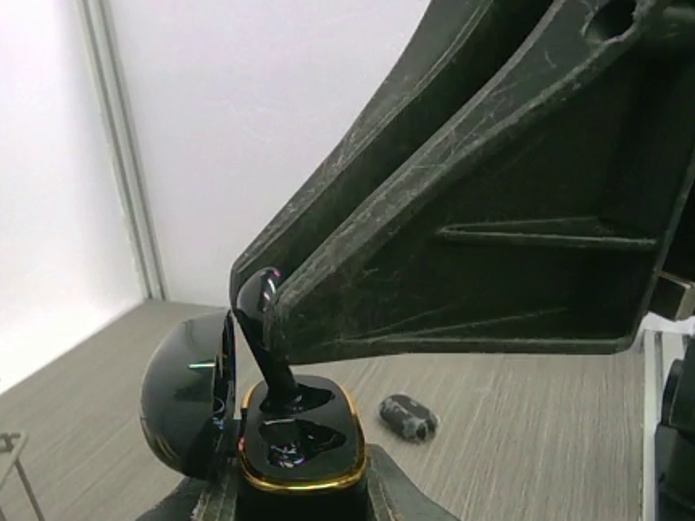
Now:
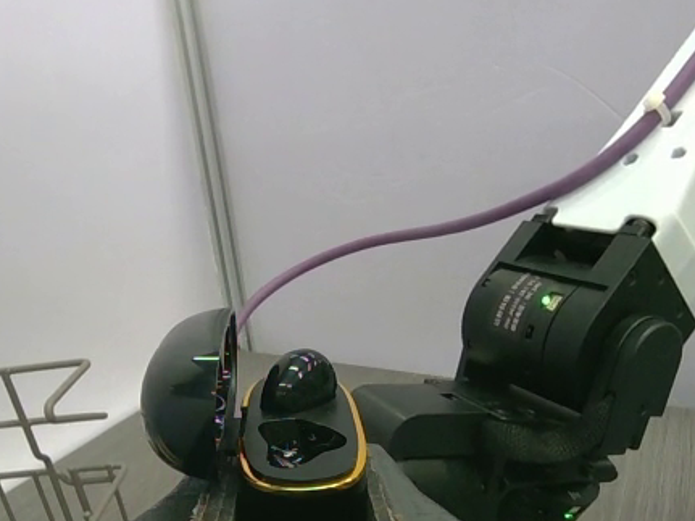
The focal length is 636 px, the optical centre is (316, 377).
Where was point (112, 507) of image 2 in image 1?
[12, 478]
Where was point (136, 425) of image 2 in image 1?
[36, 386]
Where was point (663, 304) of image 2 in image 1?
moved
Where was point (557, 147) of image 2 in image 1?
hidden
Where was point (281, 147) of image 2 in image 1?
[184, 78]
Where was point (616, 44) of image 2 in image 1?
out of view
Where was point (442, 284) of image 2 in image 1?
hidden
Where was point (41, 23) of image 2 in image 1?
out of view
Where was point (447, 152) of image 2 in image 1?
[363, 86]
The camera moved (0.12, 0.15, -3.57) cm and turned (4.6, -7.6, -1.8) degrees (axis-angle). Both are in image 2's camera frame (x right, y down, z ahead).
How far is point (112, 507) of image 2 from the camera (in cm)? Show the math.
In image 1: (12, 478)
Lens distortion: small
Corrected for the turn = (12, 478) rotated by (-4.6, 7.6, 1.8) degrees = (103, 516)
Disparity in x = 103 - 112 = -9 px, too small to triangulate
Depth: about 66.4 cm
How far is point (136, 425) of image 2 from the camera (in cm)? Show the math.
In image 1: (36, 386)
Lens distortion: small
Corrected for the turn = (36, 386) rotated by (-4.6, 7.6, 1.8) degrees = (130, 429)
Disparity in x = 130 - 136 = -6 px, too small to triangulate
Depth: about 83.3 cm
